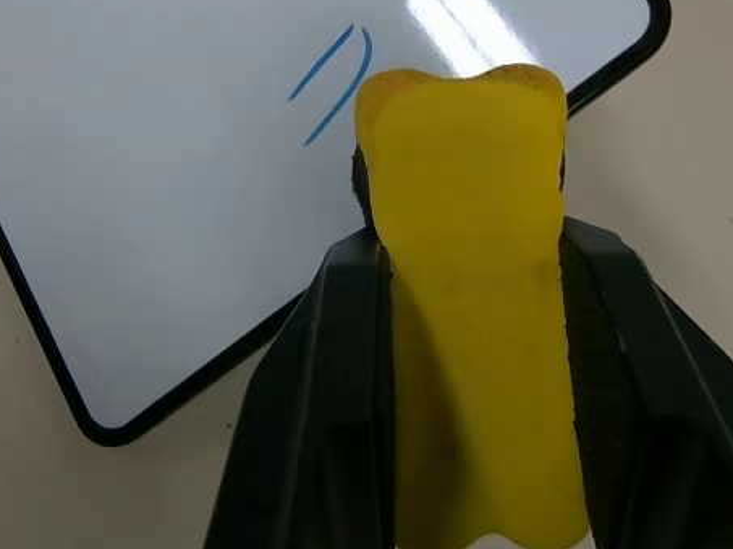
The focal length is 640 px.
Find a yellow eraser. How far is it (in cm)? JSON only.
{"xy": [473, 287], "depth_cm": 8.7}
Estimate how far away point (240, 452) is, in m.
0.061
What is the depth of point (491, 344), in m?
0.086
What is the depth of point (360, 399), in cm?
6.3
